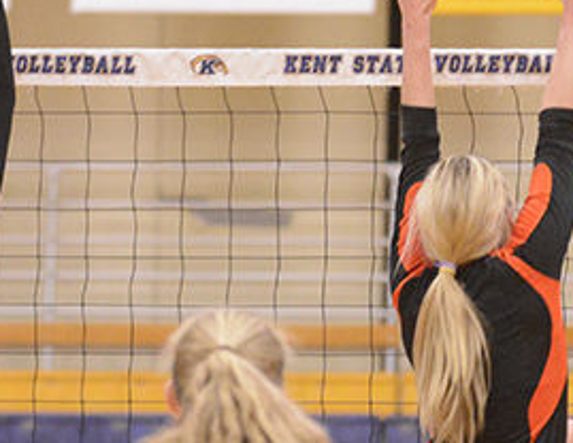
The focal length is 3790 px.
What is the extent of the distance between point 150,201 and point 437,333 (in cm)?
1823

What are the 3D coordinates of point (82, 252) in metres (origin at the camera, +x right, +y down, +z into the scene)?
(-1.41, 0.21, 26.31)

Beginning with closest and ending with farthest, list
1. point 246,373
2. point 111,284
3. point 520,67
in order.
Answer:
point 246,373 < point 520,67 < point 111,284

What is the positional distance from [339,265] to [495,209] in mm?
17771

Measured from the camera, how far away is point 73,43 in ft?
92.4

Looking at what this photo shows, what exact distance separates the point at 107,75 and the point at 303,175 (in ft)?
50.7

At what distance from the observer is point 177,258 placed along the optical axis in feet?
84.9

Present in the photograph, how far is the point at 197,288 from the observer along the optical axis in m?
26.3

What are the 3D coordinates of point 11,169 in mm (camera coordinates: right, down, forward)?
(-1890, -359, 26182)

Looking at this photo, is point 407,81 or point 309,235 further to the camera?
point 309,235

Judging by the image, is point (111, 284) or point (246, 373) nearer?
point (246, 373)

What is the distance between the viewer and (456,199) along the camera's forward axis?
8.81m

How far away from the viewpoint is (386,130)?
26.6 metres

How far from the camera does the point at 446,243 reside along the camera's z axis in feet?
29.2

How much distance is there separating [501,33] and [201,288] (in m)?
3.20

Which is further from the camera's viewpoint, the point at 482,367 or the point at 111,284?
the point at 111,284

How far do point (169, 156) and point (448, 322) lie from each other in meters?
18.8

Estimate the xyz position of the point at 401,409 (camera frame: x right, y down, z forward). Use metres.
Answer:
(0.68, 1.11, 22.28)

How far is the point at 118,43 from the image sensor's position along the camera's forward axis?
28.2 meters

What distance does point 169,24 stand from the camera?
28.2 meters

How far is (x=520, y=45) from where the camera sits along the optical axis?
88.6 ft

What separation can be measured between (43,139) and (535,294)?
16526mm

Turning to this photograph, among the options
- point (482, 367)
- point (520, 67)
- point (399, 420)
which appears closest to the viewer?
point (482, 367)
